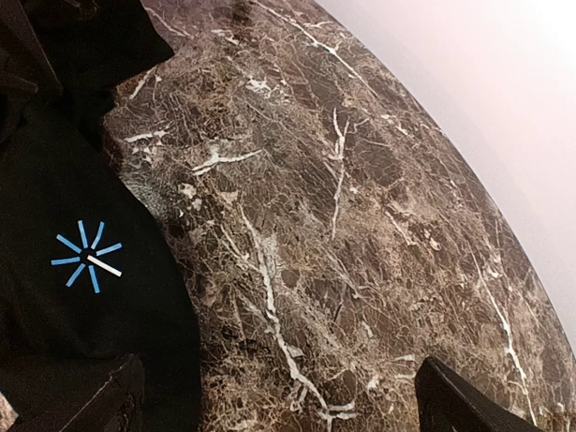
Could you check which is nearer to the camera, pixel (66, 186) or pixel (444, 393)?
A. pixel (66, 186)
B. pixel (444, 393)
B. pixel (444, 393)
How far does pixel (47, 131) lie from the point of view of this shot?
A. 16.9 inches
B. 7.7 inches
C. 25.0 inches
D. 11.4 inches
B. 7.7 inches
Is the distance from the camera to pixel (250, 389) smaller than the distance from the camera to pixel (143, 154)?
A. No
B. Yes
B. Yes
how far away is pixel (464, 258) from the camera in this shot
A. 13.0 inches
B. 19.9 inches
A. 13.0 inches
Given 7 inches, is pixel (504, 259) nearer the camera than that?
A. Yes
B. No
B. No
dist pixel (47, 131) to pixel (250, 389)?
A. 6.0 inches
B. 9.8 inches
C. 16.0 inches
B. 9.8 inches
